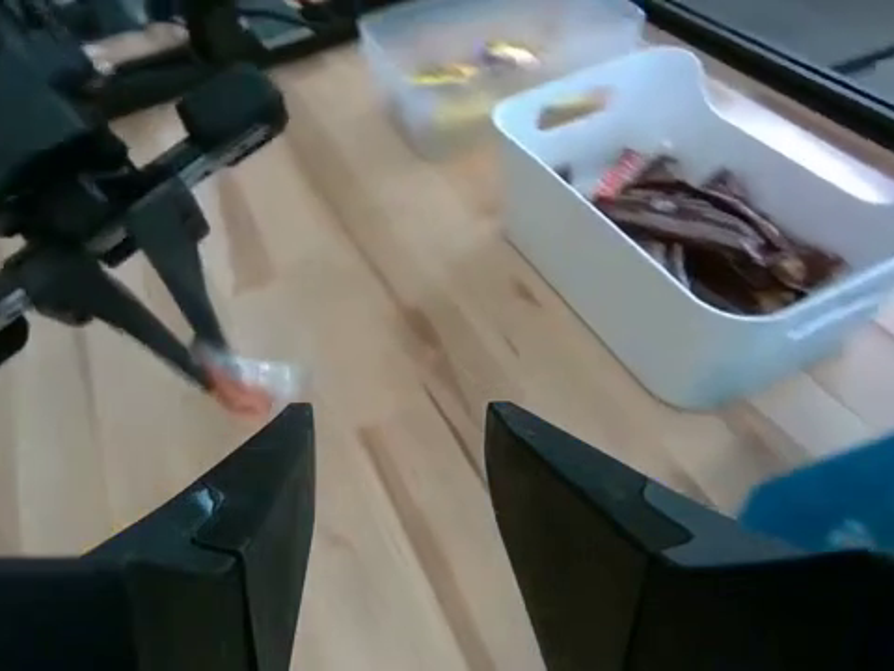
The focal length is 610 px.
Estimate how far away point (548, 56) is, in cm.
42.7
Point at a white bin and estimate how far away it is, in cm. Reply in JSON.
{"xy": [703, 355], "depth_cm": 26.0}
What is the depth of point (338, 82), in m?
0.556
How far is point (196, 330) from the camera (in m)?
0.251
